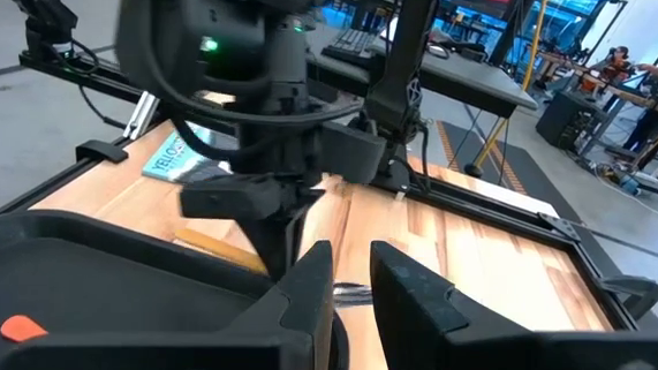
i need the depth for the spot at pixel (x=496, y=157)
3.54 m

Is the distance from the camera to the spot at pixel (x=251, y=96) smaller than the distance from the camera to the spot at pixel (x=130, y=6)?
no

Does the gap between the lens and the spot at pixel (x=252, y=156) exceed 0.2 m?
yes

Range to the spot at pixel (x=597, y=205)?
3.30 m

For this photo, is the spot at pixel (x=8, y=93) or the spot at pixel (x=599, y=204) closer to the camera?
the spot at pixel (x=8, y=93)

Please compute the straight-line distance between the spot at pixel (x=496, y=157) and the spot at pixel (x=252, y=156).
3.66 m

